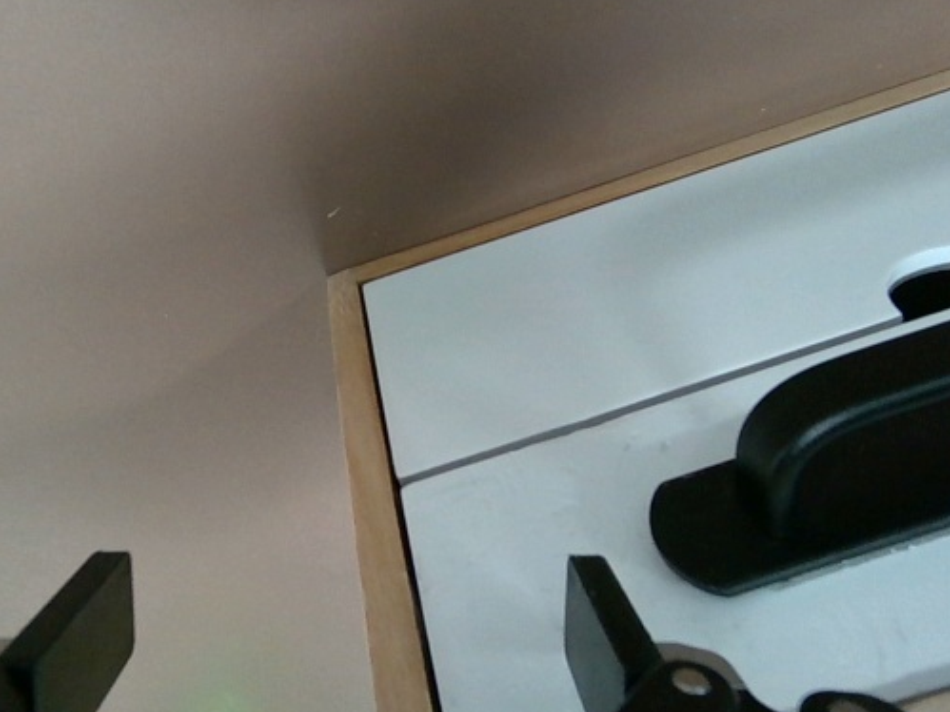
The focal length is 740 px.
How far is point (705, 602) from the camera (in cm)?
17.3
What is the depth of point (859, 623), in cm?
16.1
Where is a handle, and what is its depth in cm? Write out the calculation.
Pixel: (850, 455)
Endpoints: (809, 370), (869, 552)
Span in the image = √((869 − 809)² + (552 − 370)²) = 192 px
True span ≈ 4.5 cm
Depth = focal length × true span ÷ span in the image = 740 × 4.5 ÷ 192 = 17.3 cm
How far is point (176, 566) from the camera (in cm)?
36.8
